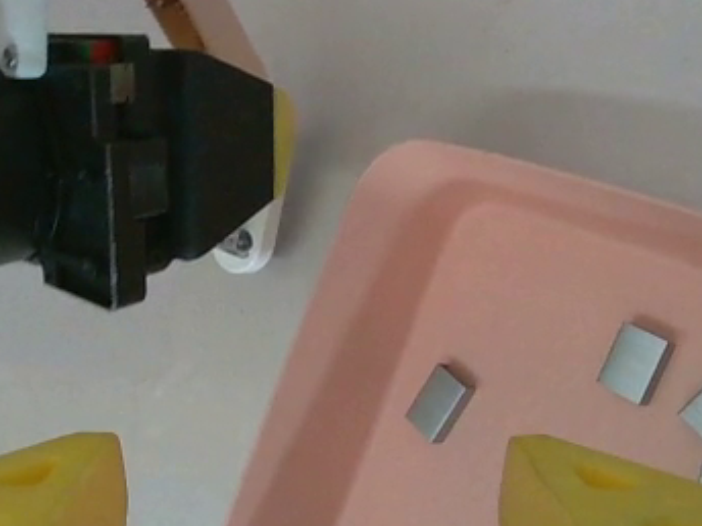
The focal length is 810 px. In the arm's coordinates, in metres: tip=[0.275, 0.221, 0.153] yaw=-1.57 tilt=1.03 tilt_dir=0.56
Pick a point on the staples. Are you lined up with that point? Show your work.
Staples: pixel (635, 361)
Going straight down, the gripper lands at: (691, 475)
Error right in the image ≈ -0.008 m
Error up in the image ≈ 0.028 m
Image right, in the arm's axes = (cos(yaw), sin(yaw)) = (cos(-1.57), sin(-1.57)) = (0.001, -1.000)
Image up, in the arm's axes = (-sin(yaw), cos(yaw)) = (1.000, 0.001)
Move = error right · image right + error up · image up = -0.008 · (0.001, -1.000) + 0.028 · (1.000, 0.001) = (0.028, 0.008) m
Target = tip + move = (0.275, 0.221) + (0.028, 0.008) = (0.303, 0.229) m
Length of the move = √(0.028² + 0.008²) = 0.029 m
Lined up (within 0.02 m)? 0.029 ≥ 0.02, so no
